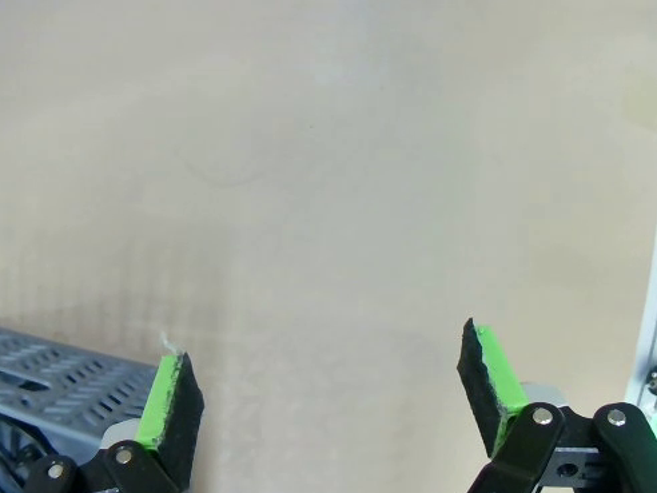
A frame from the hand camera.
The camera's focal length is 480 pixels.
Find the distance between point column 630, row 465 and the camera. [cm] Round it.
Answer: 7cm
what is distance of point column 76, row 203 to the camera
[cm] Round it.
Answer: 30cm
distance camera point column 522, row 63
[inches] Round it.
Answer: 11in
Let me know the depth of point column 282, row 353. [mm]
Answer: 301mm
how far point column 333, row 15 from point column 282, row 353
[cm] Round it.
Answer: 22cm
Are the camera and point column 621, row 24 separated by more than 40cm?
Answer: no
